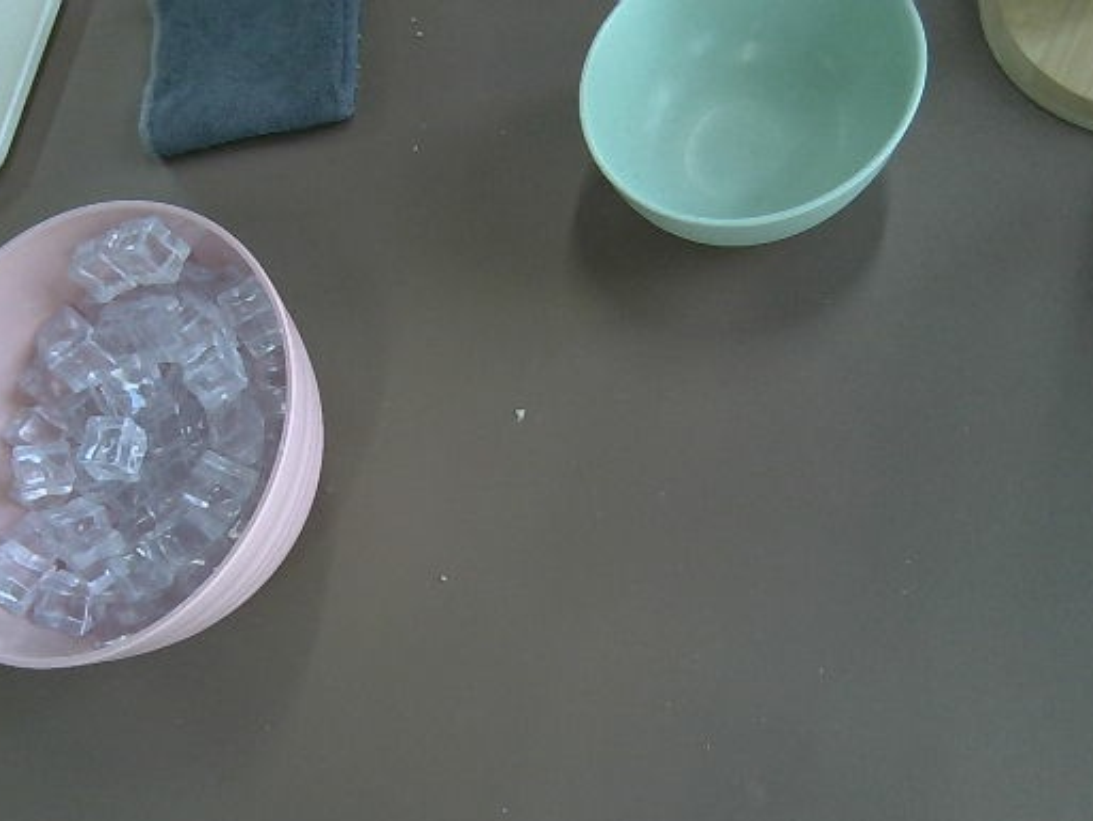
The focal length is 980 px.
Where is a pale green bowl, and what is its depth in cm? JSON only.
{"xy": [740, 118], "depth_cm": 43.8}
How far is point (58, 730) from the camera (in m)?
0.48
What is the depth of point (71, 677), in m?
0.48
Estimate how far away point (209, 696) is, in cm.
46.0
